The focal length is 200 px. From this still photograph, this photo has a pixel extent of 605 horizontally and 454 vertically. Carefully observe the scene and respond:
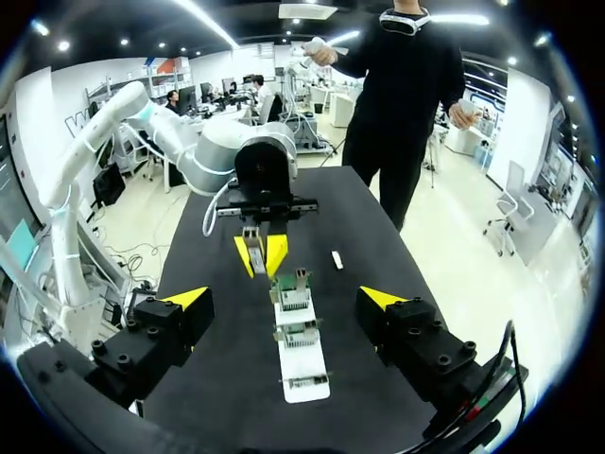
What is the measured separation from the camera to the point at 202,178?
0.391 m

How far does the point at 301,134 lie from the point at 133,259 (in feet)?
7.859

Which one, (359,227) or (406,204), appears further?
(406,204)

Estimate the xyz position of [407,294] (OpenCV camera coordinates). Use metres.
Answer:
(0.268, 0.170, 0.382)

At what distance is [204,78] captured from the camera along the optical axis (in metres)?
3.950

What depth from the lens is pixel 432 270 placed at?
4.106ft

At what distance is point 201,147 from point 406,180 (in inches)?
35.27

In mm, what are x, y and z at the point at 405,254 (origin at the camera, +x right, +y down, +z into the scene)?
(302, 90, 466)

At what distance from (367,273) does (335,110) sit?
3.836 metres

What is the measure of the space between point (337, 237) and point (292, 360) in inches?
13.02

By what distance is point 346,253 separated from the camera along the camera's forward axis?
0.488 m

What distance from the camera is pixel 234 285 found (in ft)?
1.424

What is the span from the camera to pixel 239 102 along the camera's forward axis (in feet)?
6.848

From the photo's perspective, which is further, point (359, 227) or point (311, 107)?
point (311, 107)

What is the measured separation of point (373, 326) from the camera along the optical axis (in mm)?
84

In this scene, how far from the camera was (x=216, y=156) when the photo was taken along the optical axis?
1.182ft

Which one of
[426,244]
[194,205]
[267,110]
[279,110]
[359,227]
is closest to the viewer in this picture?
[359,227]

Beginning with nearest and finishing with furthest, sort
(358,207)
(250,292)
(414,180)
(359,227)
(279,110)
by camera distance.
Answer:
(250,292) → (359,227) → (358,207) → (414,180) → (279,110)

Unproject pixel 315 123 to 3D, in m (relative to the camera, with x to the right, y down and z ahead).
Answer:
(0.308, -1.254, 2.350)

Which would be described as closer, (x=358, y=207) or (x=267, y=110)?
(x=358, y=207)

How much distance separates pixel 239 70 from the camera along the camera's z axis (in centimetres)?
397.4

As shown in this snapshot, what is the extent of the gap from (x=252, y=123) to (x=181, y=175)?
1.157m

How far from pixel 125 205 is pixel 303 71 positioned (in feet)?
9.317
